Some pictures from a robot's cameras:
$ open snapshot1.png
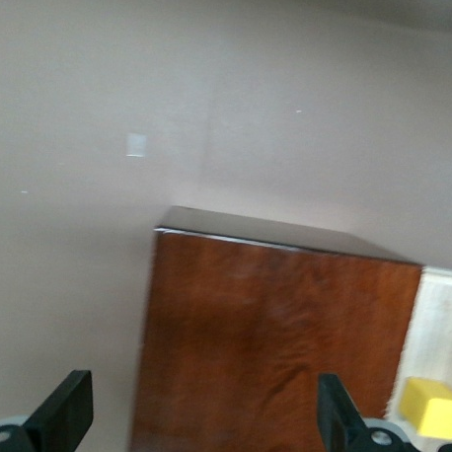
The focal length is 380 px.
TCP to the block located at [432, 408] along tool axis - 10.2 inches
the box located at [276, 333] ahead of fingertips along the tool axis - 7.6 inches
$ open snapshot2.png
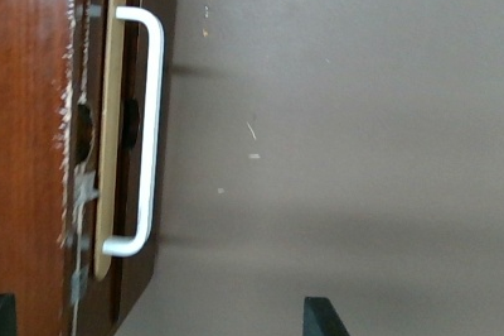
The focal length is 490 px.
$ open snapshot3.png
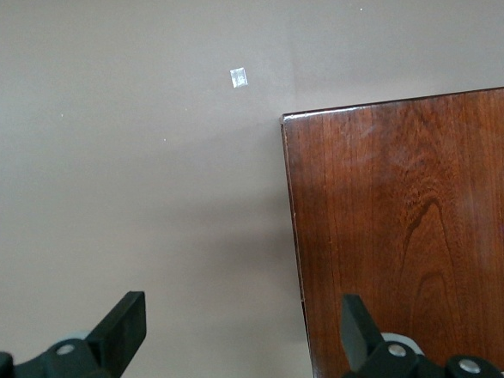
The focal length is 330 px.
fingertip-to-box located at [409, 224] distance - 10.8 inches
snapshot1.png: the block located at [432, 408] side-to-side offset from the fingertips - right by 9.5 inches
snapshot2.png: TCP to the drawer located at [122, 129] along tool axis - 7.3 inches
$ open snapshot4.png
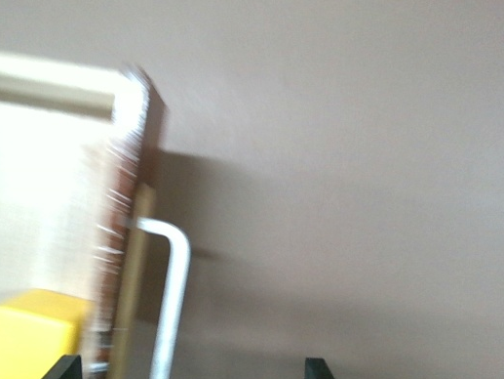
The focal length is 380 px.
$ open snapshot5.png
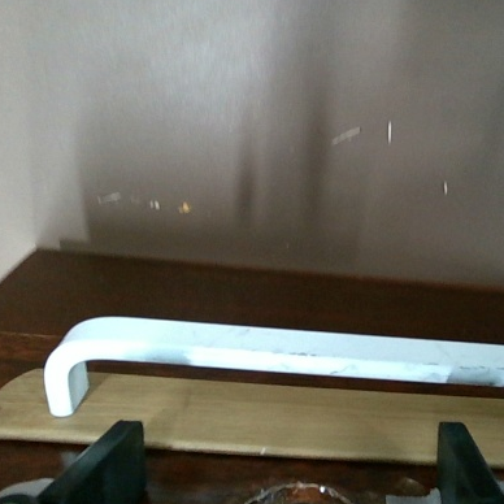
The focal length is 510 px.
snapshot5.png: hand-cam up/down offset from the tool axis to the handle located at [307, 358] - up by 1.2 inches
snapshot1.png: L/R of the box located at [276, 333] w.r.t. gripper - right
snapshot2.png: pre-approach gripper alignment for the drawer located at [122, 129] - left by 1.5 inches, then up by 1.6 inches
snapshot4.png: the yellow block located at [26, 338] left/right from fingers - left by 4.1 inches
